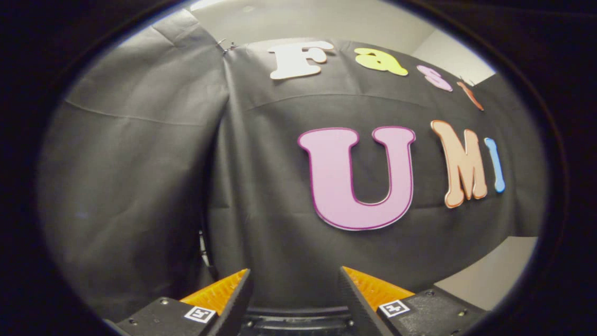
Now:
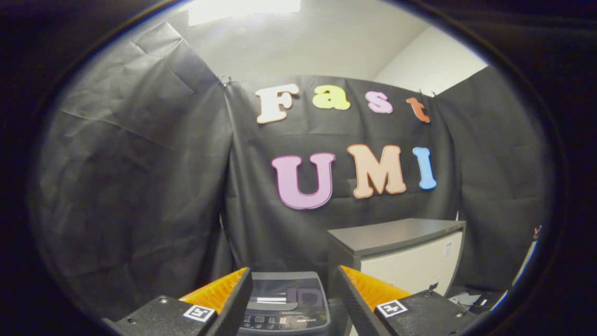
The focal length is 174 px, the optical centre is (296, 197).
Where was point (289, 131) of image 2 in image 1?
[329, 90]
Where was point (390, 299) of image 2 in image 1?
on the gripper
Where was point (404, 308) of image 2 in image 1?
on the gripper
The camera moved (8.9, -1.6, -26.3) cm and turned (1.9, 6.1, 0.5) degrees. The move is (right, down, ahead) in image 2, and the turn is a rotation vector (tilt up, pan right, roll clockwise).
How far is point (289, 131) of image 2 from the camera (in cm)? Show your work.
In image 1: (329, 90)
Lens distortion: too large to triangulate
Depth ≈ 74.0 cm
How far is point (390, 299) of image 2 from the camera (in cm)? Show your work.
In image 1: it moves with the camera, so can't triangulate
Depth ≈ 7.6 cm
